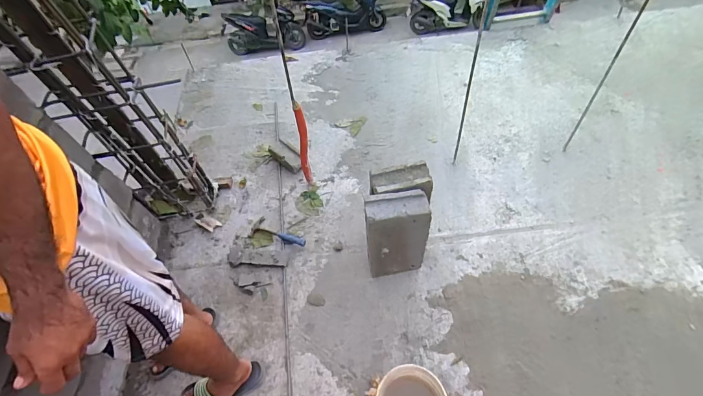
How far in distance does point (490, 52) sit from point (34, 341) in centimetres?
247.5

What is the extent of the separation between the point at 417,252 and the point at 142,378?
1.063 m

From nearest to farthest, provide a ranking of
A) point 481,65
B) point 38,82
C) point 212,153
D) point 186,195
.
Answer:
point 38,82, point 186,195, point 212,153, point 481,65

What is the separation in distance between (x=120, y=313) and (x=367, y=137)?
56.18 inches

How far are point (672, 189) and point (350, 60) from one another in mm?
1802

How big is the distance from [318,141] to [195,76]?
3.570ft

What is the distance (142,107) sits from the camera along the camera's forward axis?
1.234 m

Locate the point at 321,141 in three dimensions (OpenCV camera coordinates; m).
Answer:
(-0.157, -0.292, 1.899)

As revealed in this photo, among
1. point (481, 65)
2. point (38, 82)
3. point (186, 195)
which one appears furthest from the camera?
point (481, 65)

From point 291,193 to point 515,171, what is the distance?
105.4 cm

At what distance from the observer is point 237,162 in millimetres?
1864

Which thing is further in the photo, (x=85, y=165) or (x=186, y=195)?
(x=186, y=195)

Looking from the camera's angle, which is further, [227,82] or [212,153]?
[227,82]

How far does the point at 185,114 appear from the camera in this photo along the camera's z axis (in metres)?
2.160

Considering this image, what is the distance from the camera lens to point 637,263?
1.386m

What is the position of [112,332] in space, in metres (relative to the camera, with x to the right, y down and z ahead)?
(-0.473, 0.267, 0.724)

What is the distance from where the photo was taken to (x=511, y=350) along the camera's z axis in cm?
123.8

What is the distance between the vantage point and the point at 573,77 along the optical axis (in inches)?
82.07

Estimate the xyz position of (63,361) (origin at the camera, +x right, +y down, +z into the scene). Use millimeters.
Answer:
(-396, 225, 501)

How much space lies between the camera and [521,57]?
2251mm

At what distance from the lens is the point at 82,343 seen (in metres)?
0.523

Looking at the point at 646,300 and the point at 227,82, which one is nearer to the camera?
the point at 646,300

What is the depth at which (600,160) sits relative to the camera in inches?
67.03
